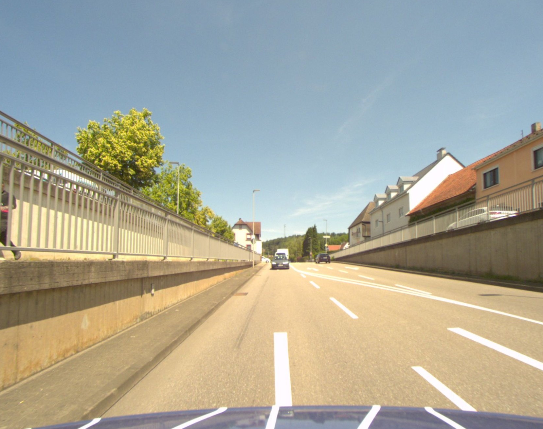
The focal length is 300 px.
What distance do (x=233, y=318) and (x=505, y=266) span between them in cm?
1208

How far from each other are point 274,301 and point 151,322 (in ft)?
15.1

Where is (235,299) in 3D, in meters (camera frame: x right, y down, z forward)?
(-1.33, 3.16, 10.69)

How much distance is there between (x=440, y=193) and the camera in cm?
3337

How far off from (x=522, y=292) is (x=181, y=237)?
1187 centimetres

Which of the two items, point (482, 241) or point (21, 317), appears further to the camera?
point (482, 241)

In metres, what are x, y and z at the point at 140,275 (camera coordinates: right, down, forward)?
(-2.62, 1.23, 5.90)

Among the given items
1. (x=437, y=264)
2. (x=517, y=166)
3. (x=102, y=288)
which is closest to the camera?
(x=102, y=288)

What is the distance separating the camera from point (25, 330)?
3.26 meters

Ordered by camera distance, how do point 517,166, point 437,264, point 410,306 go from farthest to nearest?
point 517,166 > point 437,264 > point 410,306

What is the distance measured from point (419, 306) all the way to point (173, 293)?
7.00 meters

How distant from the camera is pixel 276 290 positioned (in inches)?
514

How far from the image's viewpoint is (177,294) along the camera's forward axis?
8175 millimetres

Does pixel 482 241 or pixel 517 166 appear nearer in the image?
pixel 482 241

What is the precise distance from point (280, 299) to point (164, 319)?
15.1ft

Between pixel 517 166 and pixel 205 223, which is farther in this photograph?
pixel 205 223

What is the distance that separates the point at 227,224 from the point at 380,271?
122ft

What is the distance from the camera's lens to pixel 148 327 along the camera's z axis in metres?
6.13

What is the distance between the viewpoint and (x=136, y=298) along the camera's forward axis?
5.86 meters

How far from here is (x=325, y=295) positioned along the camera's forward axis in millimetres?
11051

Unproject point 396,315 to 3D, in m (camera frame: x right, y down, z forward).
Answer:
(3.16, 2.56, 7.19)

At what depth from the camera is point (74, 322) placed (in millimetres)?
4034

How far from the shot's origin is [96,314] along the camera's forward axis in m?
4.54
